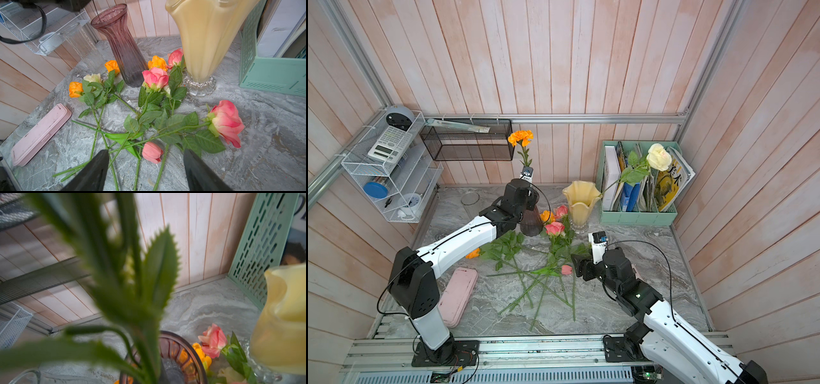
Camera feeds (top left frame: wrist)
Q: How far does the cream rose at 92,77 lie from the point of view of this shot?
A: In this image, the depth of the cream rose at 92,77 is roughly 448 millimetres.
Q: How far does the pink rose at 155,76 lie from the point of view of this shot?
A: In this image, the depth of the pink rose at 155,76 is roughly 284 millimetres.
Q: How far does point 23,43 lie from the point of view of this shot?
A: In this image, the depth of point 23,43 is roughly 472 millimetres.
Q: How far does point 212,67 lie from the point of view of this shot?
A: In this image, the depth of point 212,67 is roughly 239 millimetres.
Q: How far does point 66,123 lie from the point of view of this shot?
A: In this image, the depth of point 66,123 is roughly 408 millimetres.
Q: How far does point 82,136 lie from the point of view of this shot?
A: In this image, the depth of point 82,136 is roughly 353 millimetres.
